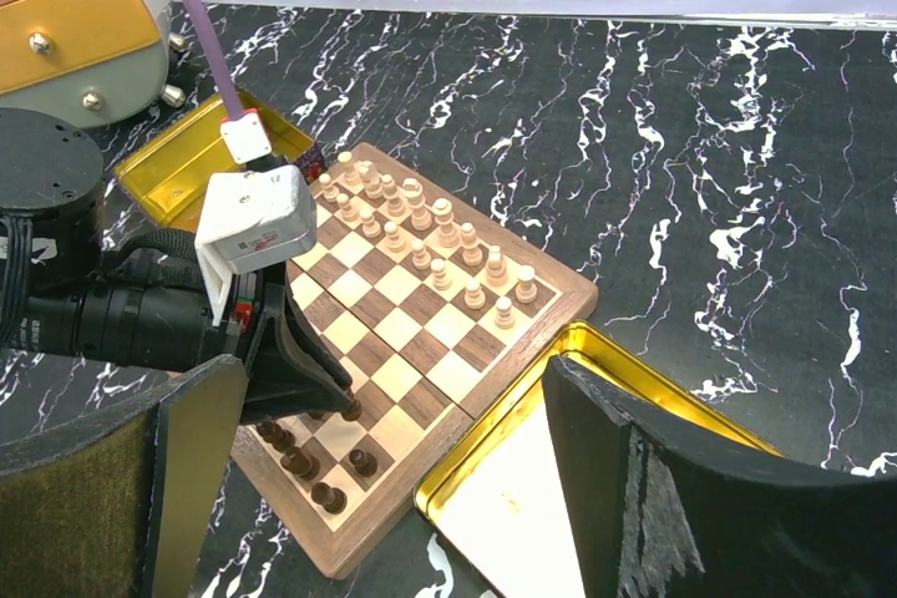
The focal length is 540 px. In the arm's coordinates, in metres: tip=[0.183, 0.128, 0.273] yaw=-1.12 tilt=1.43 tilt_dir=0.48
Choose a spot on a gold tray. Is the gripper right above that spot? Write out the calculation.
Gold tray: pixel (488, 497)
Where the gripper would land: (489, 527)
Error right in the image ≈ 0.002 m
Error up in the image ≈ 0.019 m
Image right, in the arm's axes = (cos(yaw), sin(yaw)) = (cos(-1.12), sin(-1.12)) = (0.436, -0.900)
Image up, in the arm's axes = (-sin(yaw), cos(yaw)) = (0.900, 0.436)
Move = error right × image right + error up × image up = 0.002 × (0.436, -0.900) + 0.019 × (0.900, 0.436) = (0.018, 0.006) m
Goal = tip + move = (0.183, 0.128) + (0.018, 0.006) = (0.201, 0.134) m
Distance to move = √(0.018² + 0.006²) = 0.019 m
Lined up (within 0.02 m)? 0.019 < 0.02, so yes
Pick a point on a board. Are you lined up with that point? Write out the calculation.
Board: pixel (434, 360)
Where the gripper would land: (489, 527)
Error right in the image ≈ -0.030 m
Error up in the image ≈ 0.117 m
Image right, in the arm's axes = (cos(yaw), sin(yaw)) = (cos(-1.12), sin(-1.12)) = (0.436, -0.900)
Image up, in the arm's axes = (-sin(yaw), cos(yaw)) = (0.900, 0.436)
Move = error right × image right + error up × image up = -0.030 × (0.436, -0.900) + 0.117 × (0.900, 0.436) = (0.092, 0.078) m
Goal = tip + move = (0.183, 0.128) + (0.092, 0.078) = (0.275, 0.206) m
Distance to move = √(0.092² + 0.078²) = 0.121 m
Lined up (within 0.02 m)? 0.121 ≥ 0.02, so no
